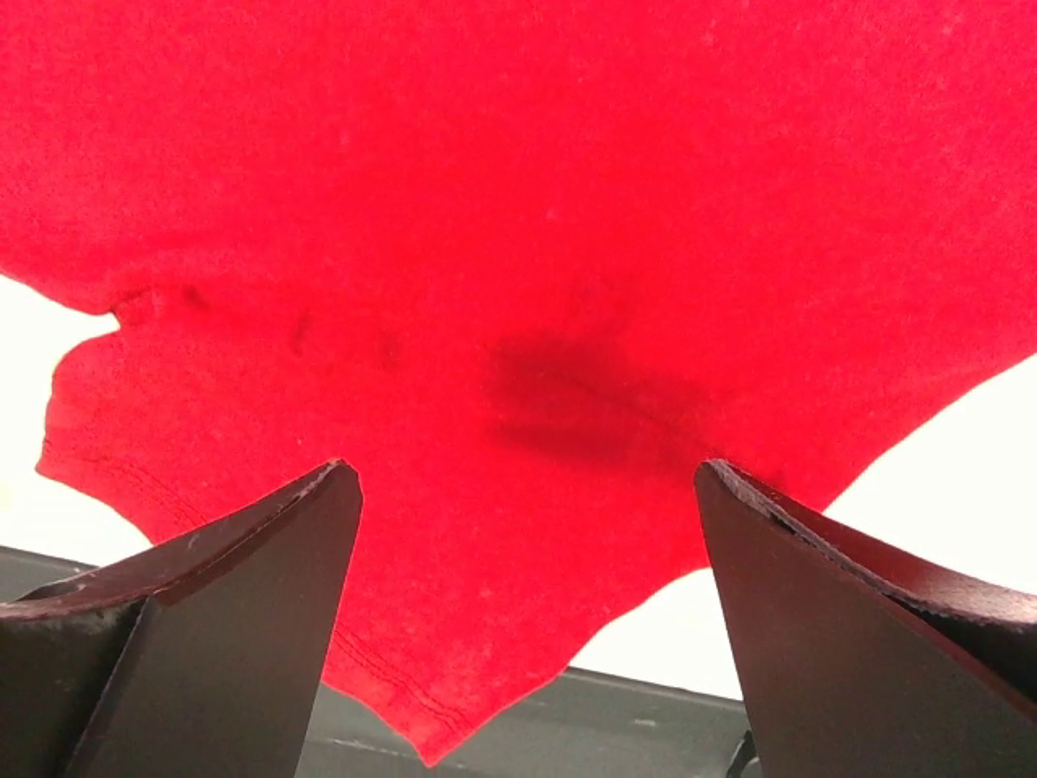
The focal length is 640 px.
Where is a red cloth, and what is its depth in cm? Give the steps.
Pixel: (516, 258)
Edges: (55, 380), (982, 380)
Apparent size = 982 - 55 = 927 px
True size ≈ 27.5 cm
Depth = focal length × true size / apparent size = 640 × 27.5 / 927 = 19.0 cm
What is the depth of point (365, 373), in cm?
19.2
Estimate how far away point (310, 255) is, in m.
0.18
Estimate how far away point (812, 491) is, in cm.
19.6
